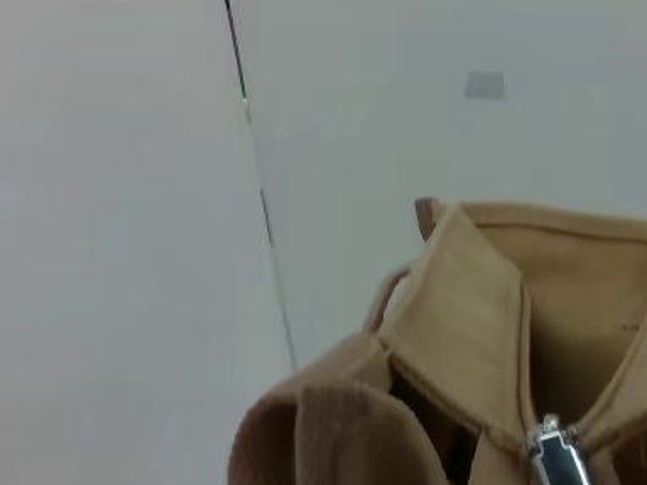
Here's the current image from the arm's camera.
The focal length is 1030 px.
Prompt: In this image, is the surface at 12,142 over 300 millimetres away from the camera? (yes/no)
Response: Yes

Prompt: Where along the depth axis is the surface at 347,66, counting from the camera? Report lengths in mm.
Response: About 875 millimetres from the camera.

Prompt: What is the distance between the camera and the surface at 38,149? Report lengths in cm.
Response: About 63.2 centimetres from the camera.

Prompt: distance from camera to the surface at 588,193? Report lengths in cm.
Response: Somewhere near 83.6 centimetres.

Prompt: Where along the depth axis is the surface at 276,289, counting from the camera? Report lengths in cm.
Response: 93.1 centimetres or so.

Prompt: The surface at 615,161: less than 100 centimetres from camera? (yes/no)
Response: Yes

